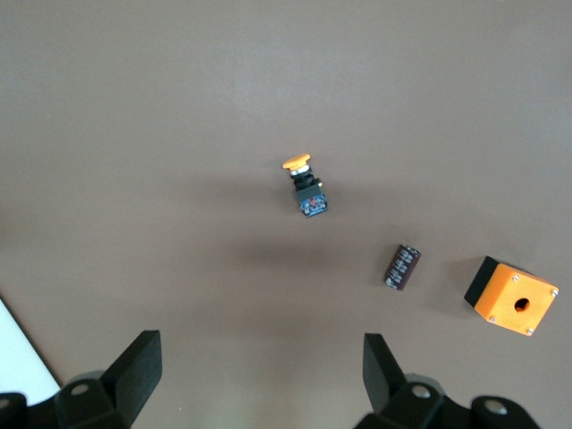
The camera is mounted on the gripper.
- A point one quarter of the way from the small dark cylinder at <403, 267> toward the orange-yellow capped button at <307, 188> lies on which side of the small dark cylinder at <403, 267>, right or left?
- Left
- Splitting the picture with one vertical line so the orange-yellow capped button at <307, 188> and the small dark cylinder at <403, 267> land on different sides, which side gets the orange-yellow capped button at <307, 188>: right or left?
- Left
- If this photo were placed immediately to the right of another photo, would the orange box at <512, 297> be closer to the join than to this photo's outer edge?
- No
